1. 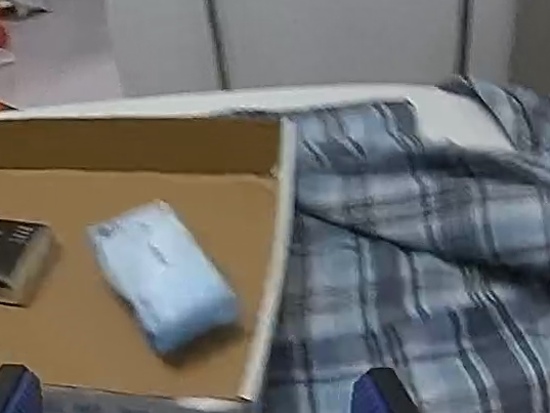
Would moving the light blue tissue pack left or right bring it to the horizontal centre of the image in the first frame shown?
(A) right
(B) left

A

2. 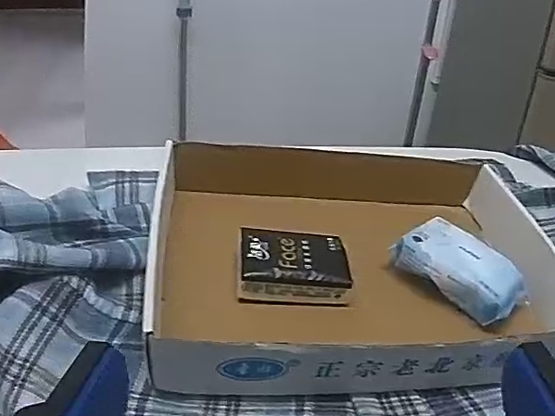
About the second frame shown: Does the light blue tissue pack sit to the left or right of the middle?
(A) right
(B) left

A

